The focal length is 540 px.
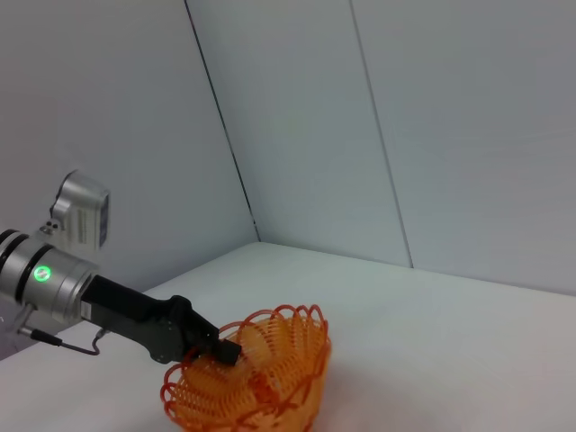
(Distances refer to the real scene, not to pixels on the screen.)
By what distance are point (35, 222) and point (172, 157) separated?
0.743ft

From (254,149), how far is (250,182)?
7.2 cm

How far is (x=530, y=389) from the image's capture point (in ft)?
1.311

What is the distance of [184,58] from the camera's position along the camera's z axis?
0.888 m

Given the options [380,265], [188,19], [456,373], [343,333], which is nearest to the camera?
[456,373]

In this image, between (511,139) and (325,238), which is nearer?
(511,139)

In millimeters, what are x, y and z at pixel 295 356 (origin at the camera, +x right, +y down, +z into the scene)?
(2, 122, 478)

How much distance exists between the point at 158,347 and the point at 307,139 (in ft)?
1.246

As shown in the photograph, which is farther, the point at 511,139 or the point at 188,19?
the point at 188,19

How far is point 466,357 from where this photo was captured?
1.505ft

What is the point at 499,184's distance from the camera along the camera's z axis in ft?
1.675

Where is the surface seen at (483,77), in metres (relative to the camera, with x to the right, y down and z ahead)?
(0.166, -0.122, 0.480)

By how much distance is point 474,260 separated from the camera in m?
0.573

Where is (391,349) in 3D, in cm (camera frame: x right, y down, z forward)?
(9.0, 12.2, 50.2)

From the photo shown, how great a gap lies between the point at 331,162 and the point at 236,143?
0.831 ft

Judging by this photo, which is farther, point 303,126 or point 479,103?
point 303,126

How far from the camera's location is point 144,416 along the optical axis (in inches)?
20.27

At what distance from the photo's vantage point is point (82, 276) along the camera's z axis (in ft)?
1.374

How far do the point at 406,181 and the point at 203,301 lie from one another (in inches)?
13.22

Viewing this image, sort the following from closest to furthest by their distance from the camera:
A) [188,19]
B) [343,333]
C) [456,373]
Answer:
1. [456,373]
2. [343,333]
3. [188,19]

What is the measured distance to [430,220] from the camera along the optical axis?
600 mm

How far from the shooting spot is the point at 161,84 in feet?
2.866

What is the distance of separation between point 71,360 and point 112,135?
0.342 metres
